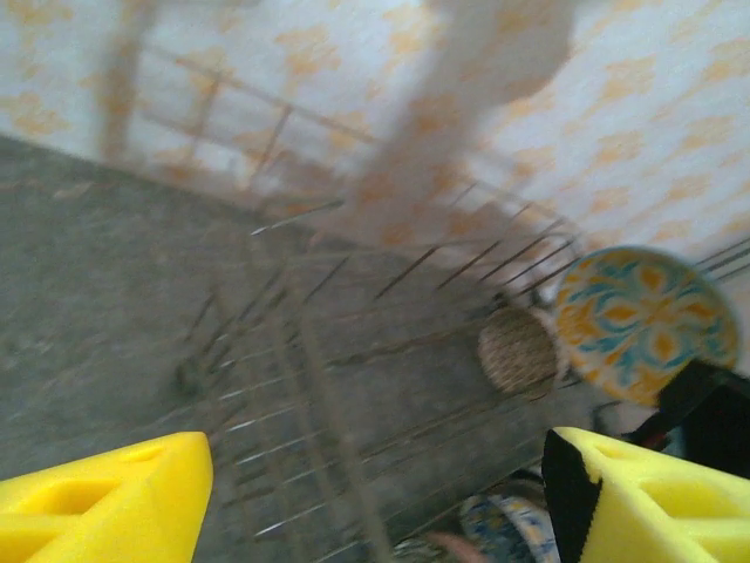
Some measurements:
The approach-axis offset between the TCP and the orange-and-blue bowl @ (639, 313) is 23.4 centimeters.
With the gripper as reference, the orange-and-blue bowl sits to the right.
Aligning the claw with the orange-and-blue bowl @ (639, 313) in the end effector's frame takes 19.9 centimeters right and 9.9 centimeters down.
